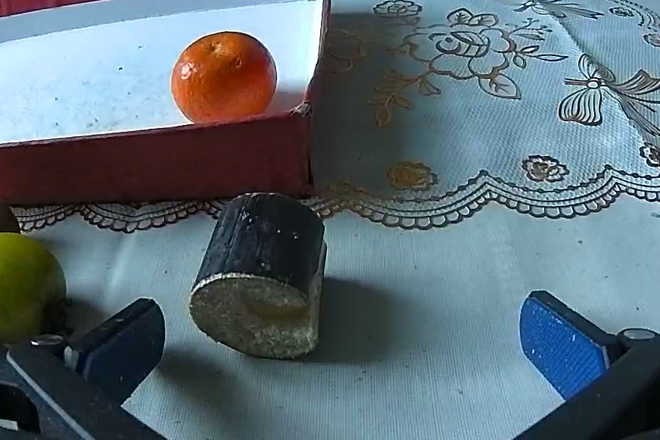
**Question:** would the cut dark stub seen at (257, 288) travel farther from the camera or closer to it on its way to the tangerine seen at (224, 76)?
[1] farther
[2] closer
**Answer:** 1

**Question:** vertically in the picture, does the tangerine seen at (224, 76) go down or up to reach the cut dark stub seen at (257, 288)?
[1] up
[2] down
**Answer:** 2

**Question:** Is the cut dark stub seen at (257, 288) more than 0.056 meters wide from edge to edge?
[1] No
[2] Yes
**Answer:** 1

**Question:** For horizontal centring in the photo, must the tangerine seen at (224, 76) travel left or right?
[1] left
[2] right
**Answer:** 2

